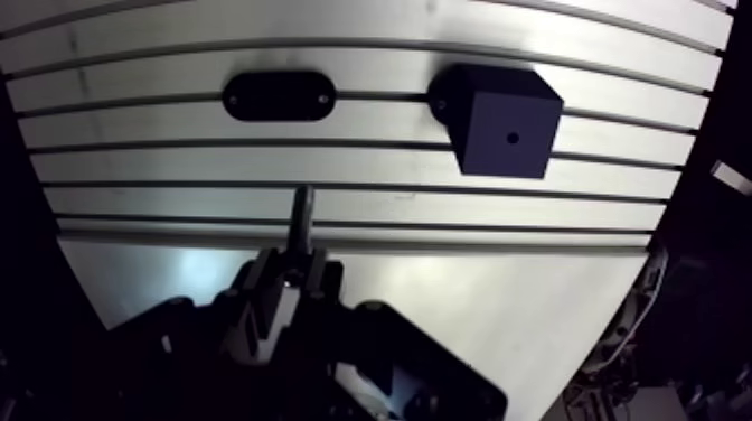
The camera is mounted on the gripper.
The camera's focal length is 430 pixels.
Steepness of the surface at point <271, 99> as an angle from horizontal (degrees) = 17 deg
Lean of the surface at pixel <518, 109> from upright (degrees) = 89 deg
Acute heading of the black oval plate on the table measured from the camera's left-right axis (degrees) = 3 deg
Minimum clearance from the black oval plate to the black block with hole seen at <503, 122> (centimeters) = 8 centimetres
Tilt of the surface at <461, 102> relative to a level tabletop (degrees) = 83 deg
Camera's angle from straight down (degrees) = 36 deg
